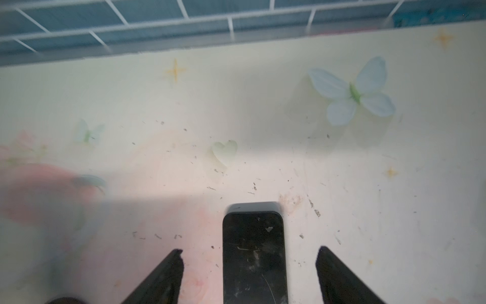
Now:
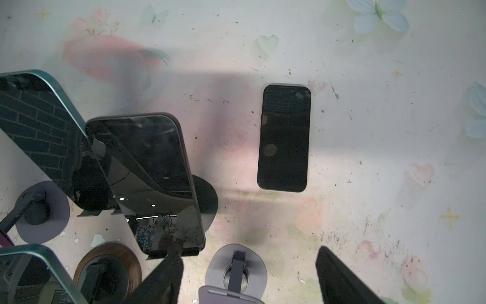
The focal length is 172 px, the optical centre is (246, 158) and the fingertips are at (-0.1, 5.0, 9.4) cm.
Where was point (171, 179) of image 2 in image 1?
out of view
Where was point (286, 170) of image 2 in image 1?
out of view
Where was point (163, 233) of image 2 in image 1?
out of view
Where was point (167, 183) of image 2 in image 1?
out of view
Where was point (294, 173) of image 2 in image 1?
out of view
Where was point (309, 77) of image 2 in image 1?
[280, 191]
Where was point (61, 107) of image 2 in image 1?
out of view
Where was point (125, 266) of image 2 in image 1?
out of view
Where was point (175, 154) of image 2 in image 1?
out of view
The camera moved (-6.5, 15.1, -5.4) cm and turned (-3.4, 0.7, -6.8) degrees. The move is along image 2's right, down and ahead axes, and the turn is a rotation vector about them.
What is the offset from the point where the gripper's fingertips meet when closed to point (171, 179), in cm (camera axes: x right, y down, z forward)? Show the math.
Match in image 1: out of view, so can't triangulate
Estimated depth ≈ 15.2 cm
Right of the camera ≈ -6.7 cm
Down from the camera ≈ 1.7 cm
Offset = (right, down, depth) - fingertips = (-6.7, 1.7, 15.2) - (-0.1, 5.0, 9.4) = (-6.6, -3.3, 5.8) cm
Between the fingers? no
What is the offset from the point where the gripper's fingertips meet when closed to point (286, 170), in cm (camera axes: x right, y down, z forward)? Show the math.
Match in image 1: out of view, so can't triangulate
Estimated depth ≈ 24.9 cm
Right of the camera = (x - centre x) * depth / focal length = (286 - 246) * 24.9 / 172 = 5.8 cm
Down from the camera = (y - centre y) * depth / focal length = (170 - 158) * 24.9 / 172 = 1.7 cm
Offset = (right, down, depth) - fingertips = (5.8, 1.7, 24.9) - (-0.1, 5.0, 9.4) = (5.9, -3.3, 15.5) cm
Between the fingers? no
